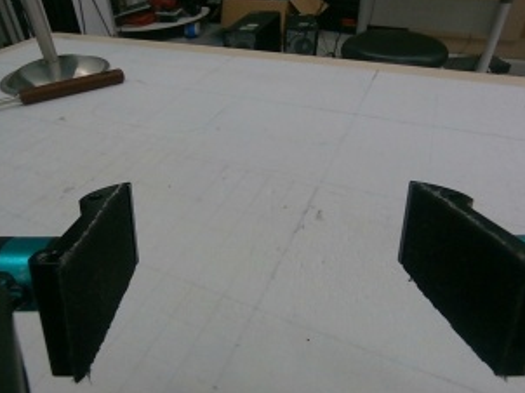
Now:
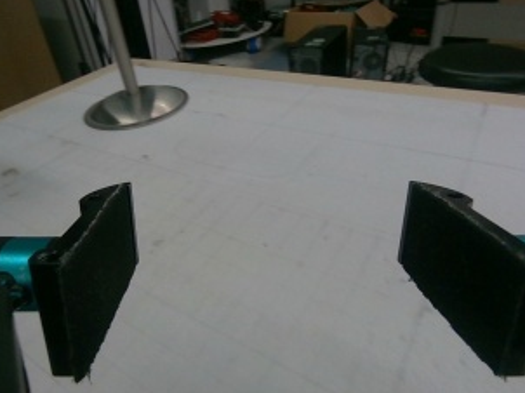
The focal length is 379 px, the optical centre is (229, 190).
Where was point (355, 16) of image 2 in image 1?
[289, 3]
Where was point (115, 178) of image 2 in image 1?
[30, 138]
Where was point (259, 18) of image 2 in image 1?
[197, 3]
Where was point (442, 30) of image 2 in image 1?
[366, 19]
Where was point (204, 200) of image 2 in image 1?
[116, 153]
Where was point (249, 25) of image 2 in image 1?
[187, 10]
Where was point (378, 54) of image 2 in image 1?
[308, 40]
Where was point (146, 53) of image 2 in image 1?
[76, 31]
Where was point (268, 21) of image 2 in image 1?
[206, 7]
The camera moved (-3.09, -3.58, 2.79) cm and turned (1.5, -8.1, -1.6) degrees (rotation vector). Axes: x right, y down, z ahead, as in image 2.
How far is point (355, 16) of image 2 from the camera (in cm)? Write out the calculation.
Same point in image 1: (289, 3)
Lens distortion: small
Corrected for the turn = (289, 3) rotated by (-1.5, 8.1, 1.6) degrees = (350, 12)
Disparity in x = 350 - 355 = -5 px, too small to triangulate
Estimated depth ~ 241.4 cm
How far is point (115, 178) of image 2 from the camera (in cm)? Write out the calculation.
Same point in image 1: (30, 138)
Lens distortion: small
Corrected for the turn = (30, 138) rotated by (-1.5, 8.1, 1.6) degrees = (96, 146)
Disparity in y = 146 - 178 = -32 px
Pixels from centre = 146 - 190 = -44 px
Depth = (focal length * move down - pixels from centre * move ahead) / disparity = (379 * (-3.58) - (-44) * 2.79) / (-32) = (-1356.82 - (-122.76)) / (-32) = -1234.06 / (-32) = 38.6 cm
